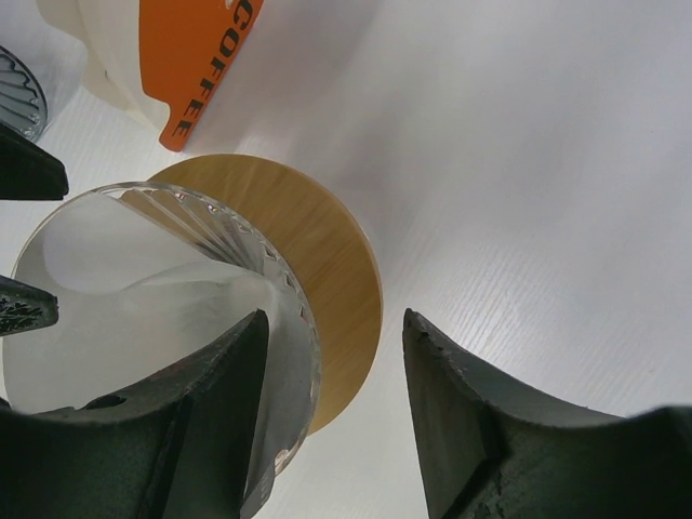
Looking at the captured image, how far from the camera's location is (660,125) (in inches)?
10.21

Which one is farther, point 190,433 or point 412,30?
point 412,30

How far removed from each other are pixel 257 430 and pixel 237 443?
0.070 ft

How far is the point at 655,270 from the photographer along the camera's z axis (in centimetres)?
27.2

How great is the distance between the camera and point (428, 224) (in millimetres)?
291

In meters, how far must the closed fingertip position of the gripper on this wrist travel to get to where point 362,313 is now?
0.013

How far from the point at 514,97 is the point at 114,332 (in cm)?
26.1

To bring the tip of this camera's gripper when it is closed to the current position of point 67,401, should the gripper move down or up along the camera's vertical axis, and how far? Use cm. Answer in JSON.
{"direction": "down", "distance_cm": 2.3}

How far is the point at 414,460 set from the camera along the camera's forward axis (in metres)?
0.317

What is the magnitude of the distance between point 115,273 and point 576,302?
0.899ft

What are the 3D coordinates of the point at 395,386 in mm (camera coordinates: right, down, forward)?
(36, 91, 311)

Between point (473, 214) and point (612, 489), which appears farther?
point (473, 214)

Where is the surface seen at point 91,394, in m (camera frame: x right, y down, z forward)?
(-0.081, 0.042, 0.133)

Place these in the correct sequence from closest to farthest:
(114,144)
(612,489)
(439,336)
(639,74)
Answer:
1. (612,489)
2. (439,336)
3. (639,74)
4. (114,144)

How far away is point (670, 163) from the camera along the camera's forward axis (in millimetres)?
261

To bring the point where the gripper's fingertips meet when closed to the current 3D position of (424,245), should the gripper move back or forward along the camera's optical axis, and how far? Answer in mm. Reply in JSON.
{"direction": "forward", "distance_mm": 144}

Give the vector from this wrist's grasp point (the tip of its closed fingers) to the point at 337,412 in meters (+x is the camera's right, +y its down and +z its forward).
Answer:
(0.001, 0.038, 0.015)

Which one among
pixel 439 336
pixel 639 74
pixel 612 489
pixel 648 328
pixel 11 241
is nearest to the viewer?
pixel 612 489

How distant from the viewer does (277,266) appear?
0.117 metres

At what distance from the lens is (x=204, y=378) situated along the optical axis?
3.34 inches

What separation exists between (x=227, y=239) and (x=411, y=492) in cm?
28.2

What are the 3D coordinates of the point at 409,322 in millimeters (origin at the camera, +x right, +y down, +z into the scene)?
(21, 20, 140)

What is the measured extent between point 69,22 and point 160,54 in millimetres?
64

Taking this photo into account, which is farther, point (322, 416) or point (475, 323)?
point (475, 323)

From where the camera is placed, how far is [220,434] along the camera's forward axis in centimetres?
8.8

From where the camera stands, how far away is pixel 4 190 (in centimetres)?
13.3

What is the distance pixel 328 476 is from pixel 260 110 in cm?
28.0
